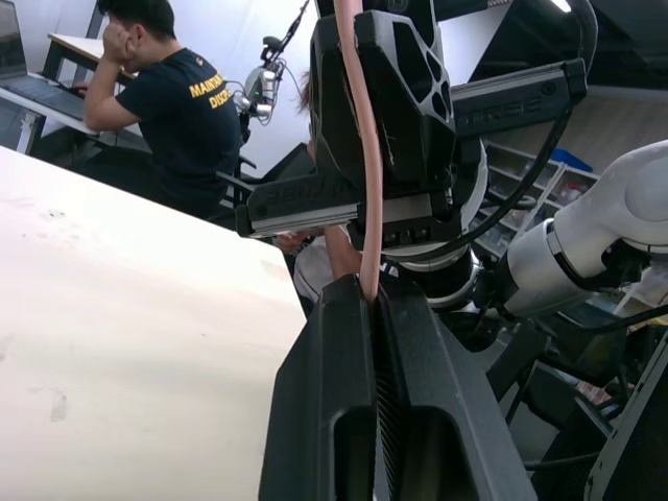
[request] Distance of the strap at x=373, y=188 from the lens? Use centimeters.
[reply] about 7.8 cm
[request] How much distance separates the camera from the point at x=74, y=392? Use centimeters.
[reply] about 25.0 cm
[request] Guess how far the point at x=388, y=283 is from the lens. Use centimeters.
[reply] about 8.2 cm
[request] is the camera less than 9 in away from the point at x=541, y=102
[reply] yes
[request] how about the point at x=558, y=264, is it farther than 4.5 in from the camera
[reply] yes
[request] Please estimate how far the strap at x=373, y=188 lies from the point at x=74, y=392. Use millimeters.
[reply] about 259 mm
